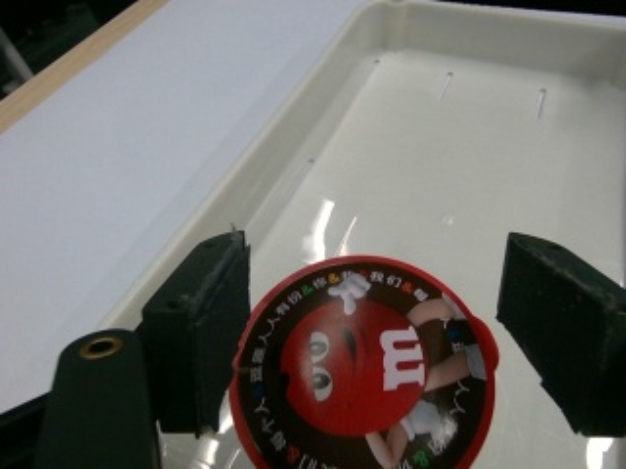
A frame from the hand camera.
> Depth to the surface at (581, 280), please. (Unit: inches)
2.9 inches
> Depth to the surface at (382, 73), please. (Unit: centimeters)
30.9 centimeters
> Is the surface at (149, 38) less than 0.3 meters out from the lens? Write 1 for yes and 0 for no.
0
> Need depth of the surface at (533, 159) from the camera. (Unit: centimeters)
24.1 centimeters
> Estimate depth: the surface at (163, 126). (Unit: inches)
11.9 inches
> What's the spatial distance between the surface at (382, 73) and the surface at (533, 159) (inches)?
5.0 inches
